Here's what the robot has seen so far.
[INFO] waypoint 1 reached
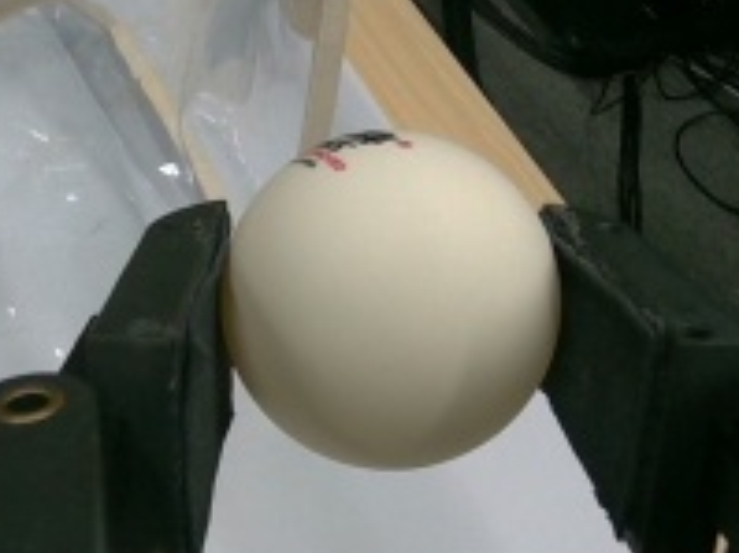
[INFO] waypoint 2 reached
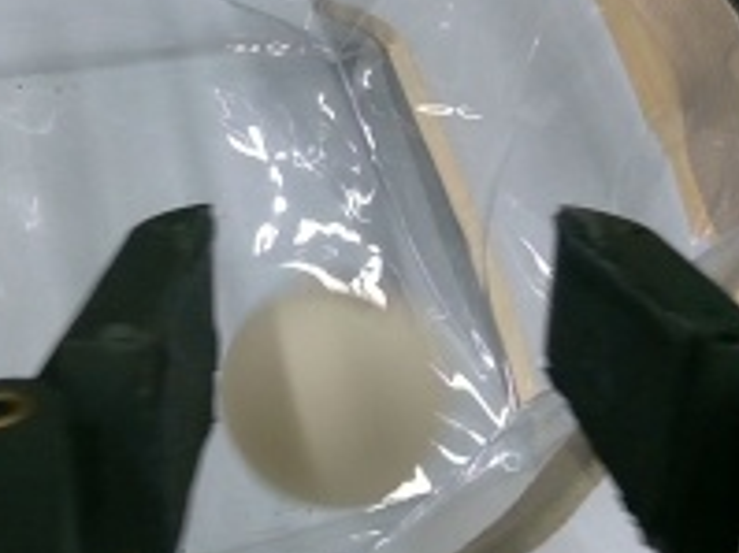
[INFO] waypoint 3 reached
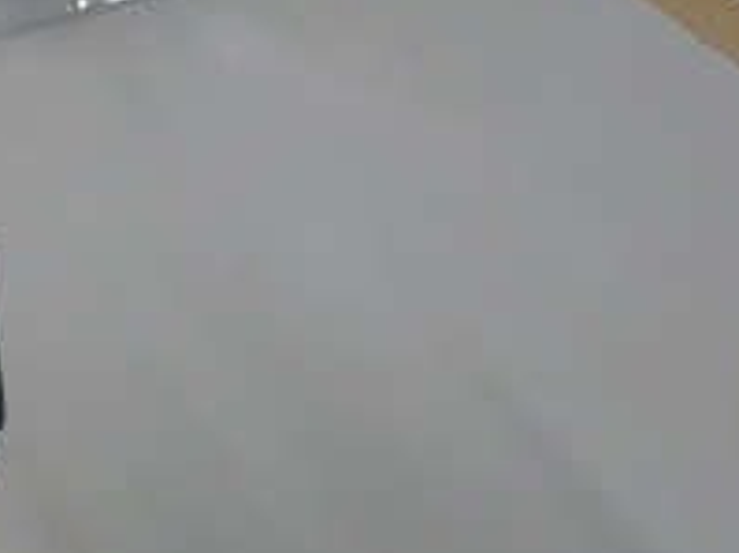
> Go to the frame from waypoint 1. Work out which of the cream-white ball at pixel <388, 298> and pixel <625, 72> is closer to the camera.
The cream-white ball at pixel <388, 298>.
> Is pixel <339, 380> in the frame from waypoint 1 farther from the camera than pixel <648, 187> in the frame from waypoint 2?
No.
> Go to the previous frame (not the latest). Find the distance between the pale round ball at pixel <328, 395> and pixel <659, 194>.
200 millimetres.
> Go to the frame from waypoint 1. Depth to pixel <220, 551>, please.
305 millimetres.
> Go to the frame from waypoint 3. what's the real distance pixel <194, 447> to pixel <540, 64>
234 millimetres.
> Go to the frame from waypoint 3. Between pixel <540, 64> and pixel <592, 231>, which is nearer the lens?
Pixel <592, 231>.
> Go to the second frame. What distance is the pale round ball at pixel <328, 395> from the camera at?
317 millimetres.
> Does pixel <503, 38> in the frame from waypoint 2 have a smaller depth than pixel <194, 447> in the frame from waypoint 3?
No.
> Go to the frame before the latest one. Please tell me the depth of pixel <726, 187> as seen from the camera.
216 millimetres.
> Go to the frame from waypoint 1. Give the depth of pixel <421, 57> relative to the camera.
531 millimetres.
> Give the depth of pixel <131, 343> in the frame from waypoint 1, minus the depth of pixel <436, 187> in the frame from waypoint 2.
-297 millimetres.
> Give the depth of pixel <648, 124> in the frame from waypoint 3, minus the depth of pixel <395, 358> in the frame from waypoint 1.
268 millimetres.
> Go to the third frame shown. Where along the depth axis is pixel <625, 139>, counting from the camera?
340 millimetres.
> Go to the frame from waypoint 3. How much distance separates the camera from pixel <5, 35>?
314 millimetres.
